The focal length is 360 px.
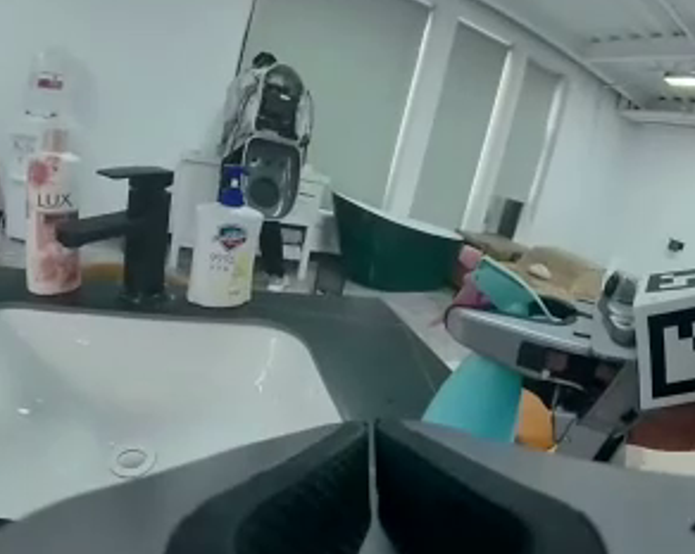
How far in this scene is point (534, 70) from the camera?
10.541ft

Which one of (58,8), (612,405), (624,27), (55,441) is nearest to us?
(612,405)

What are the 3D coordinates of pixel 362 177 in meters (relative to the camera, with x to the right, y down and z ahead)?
(0.140, -0.919, 3.212)

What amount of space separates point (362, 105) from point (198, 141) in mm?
1429

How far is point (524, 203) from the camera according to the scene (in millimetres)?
3923

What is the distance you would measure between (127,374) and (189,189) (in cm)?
215.3

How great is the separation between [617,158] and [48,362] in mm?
5669

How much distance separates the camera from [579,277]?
2.413 metres

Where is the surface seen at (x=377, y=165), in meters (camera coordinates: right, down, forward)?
(0.274, -1.035, 3.207)

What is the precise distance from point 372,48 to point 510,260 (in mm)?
2212

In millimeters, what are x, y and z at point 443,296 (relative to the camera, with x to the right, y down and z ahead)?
(856, 178, 3141)

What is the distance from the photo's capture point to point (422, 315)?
107.76 inches

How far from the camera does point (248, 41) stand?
2430 mm

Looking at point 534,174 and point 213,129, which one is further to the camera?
point 534,174

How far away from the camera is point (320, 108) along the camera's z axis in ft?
9.283

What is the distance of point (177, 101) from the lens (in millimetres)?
2407

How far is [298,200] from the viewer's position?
2.502 meters

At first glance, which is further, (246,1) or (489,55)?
(489,55)

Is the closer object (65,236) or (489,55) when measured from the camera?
(65,236)

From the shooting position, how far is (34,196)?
1.165ft

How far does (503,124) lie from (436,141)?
80.1cm

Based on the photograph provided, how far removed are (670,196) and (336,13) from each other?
4330 millimetres

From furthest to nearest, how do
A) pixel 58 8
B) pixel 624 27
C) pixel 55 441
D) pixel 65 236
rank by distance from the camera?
pixel 624 27, pixel 58 8, pixel 65 236, pixel 55 441
